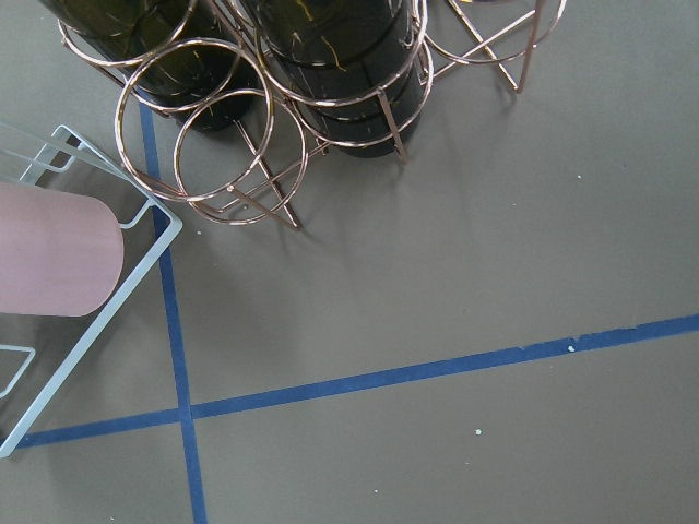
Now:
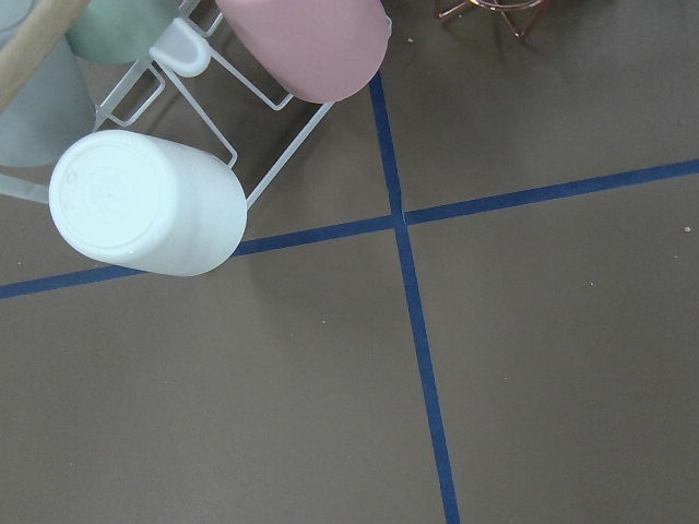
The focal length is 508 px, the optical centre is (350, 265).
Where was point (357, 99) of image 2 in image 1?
[149, 291]
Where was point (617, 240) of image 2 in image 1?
[402, 442]
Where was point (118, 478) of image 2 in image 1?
out of view
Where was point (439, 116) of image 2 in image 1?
[225, 306]
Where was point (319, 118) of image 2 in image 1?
[112, 312]
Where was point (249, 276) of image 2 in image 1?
[48, 467]
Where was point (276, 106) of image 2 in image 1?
hidden
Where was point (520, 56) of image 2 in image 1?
[302, 245]
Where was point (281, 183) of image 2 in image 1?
[80, 374]
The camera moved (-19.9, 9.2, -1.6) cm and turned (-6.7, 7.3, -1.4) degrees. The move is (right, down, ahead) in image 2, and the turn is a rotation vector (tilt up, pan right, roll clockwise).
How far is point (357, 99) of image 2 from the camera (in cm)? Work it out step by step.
In image 1: (149, 291)
Lens distortion: small
Without the rotation = (149, 291) rotated by (6.7, -7.3, 1.4) degrees = (69, 225)
Shift in x = 69 - 357 = -288 px
Pixels from centre = 69 - 350 = -281 px
Depth = (focal length * move right - pixels from centre * move ahead) / shift = (508 * (-19.9) - (-281) * (-1.6)) / (-288) = (-10109.2 - 449.6) / (-288) = -10558.8 / (-288) = 36.7 cm
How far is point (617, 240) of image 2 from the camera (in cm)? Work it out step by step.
In image 1: (402, 442)
Lens distortion: small
Without the rotation = (402, 442) rotated by (6.7, -7.3, 1.4) degrees = (333, 377)
Shift in x = 333 - 617 = -284 px
Pixels from centre = 333 - 350 = -17 px
Depth = (focal length * move right - pixels from centre * move ahead) / shift = (508 * (-19.9) - (-17) * (-1.6)) / (-284) = (-10109.2 - 27.2) / (-284) = -10136.4 / (-284) = 35.7 cm
